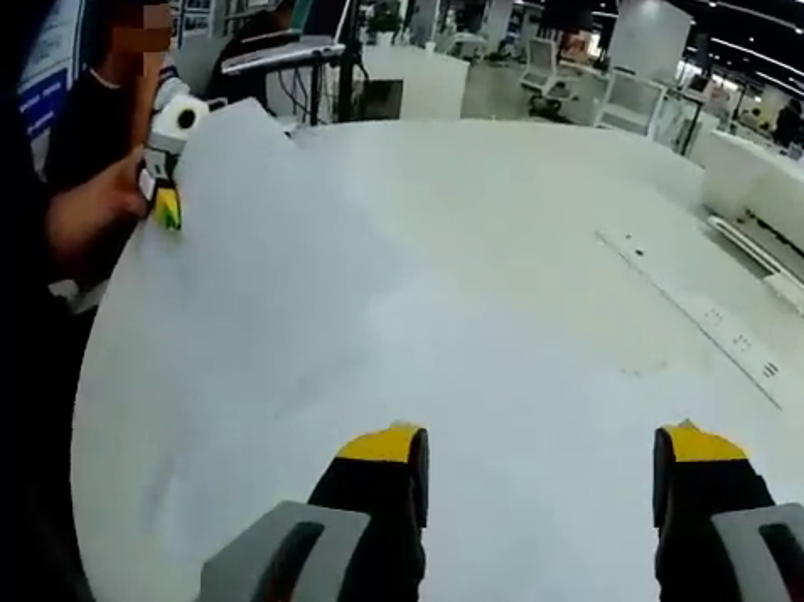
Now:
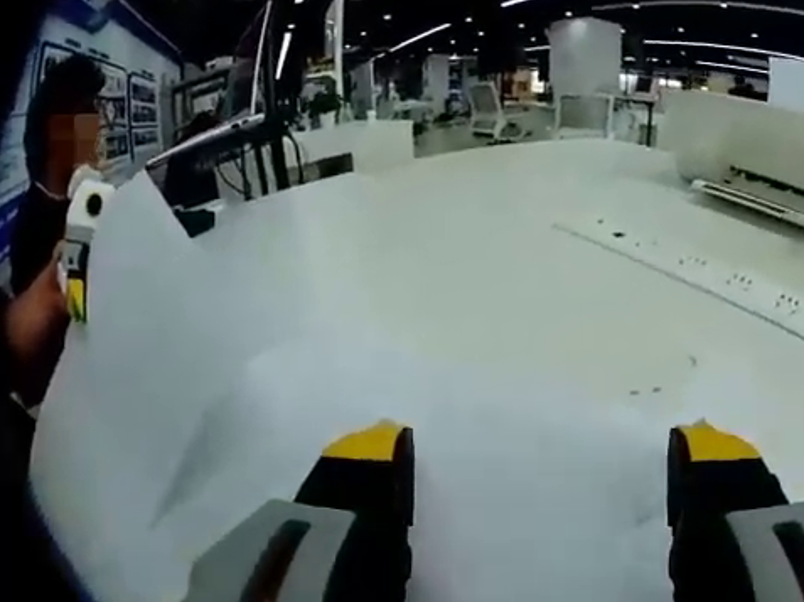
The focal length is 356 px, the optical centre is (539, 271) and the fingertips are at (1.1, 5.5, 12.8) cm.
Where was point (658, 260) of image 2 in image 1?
[660, 280]
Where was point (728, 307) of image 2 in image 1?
[699, 333]
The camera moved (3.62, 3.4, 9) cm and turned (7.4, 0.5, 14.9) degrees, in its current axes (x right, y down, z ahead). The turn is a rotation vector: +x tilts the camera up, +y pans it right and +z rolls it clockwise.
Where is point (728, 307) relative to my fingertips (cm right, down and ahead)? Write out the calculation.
In image 1: (699, 333)
Lens distortion: noticeable, but triangulation still works here
With the camera's turn undone = (699, 333) rotated by (-7.4, -0.5, -14.9) degrees = (716, 336)
Parallax in y = 336 - 307 = 29 px
Pixels from centre = 336 - 271 = 65 px
Depth = (focal length × move down - pixels from centre × move ahead) / parallax = (356 × 3.4 - 65 × 9) / 29 = (1210.4 - 585) / 29 = 625.4 / 29 = 21.6 cm
Right of the camera ≈ 12.9 cm
Down from the camera ≈ 2.5 cm
Offset = (right, down, depth) - fingertips = (12.9, 2.5, 21.6) - (1.1, 5.5, 12.8) = (11.8, -3.0, 8.8) cm
Would closing now pinch that exact spot? no
